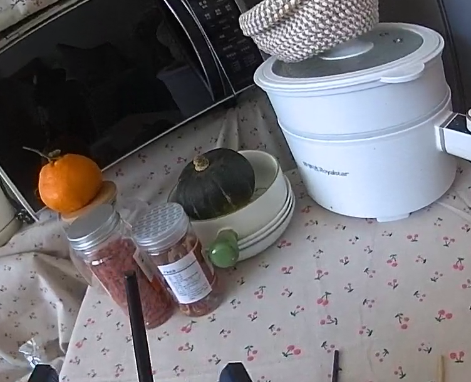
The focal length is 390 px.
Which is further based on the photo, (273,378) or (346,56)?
(346,56)

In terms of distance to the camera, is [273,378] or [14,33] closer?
[273,378]

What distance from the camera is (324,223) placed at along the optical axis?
0.47 meters

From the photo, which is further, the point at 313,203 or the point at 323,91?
the point at 313,203

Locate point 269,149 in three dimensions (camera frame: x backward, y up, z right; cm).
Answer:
(-71.6, 7.7, 6.3)

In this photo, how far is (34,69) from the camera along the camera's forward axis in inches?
18.65

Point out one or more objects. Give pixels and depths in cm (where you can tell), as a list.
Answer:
- black chopstick (137, 323)
- white electric pot (362, 128): 36.8 cm
- microwave (99, 72): 52.0 cm

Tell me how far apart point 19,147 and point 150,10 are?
281 mm

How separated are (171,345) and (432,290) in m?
0.28

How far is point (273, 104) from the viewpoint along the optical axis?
0.44 metres

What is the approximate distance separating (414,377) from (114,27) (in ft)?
1.81

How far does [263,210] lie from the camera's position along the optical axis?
1.410 ft

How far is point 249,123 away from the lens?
2.263 feet

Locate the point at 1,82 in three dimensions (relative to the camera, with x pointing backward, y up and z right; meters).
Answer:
(-0.456, 0.169, -0.310)

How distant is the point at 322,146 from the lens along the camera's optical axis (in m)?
0.41

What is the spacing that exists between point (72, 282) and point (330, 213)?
0.43 m

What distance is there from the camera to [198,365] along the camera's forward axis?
0.35 m

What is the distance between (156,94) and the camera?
1.867 feet
